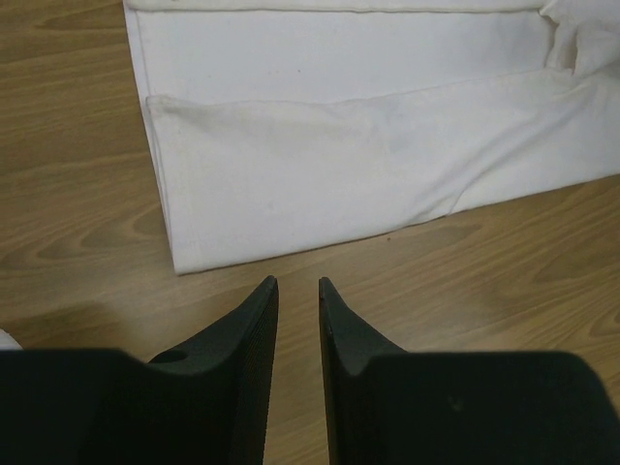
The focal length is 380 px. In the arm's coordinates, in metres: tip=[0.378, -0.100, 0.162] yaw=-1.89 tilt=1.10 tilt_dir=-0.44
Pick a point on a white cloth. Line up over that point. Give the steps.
White cloth: pixel (479, 125)
Where the gripper would land: (260, 300)
Error right in the picture ≈ 0.200 m
Error up in the picture ≈ 0.163 m
Picture right, in the arm's axes = (cos(yaw), sin(yaw)) = (cos(-1.89), sin(-1.89)) = (-0.314, -0.949)
Picture up, in the arm's axes = (-sin(yaw), cos(yaw)) = (0.949, -0.314)
Move = error right × picture right + error up × picture up = 0.200 × (-0.314, -0.949) + 0.163 × (0.949, -0.314) = (0.092, -0.241) m
Goal = tip + move = (0.378, -0.100) + (0.092, -0.241) = (0.470, -0.341) m
Distance to move = √(0.092² + (-0.241)²) = 0.258 m
Lined up before moving (within 0.02 m)? 0.258 ≥ 0.02, so no
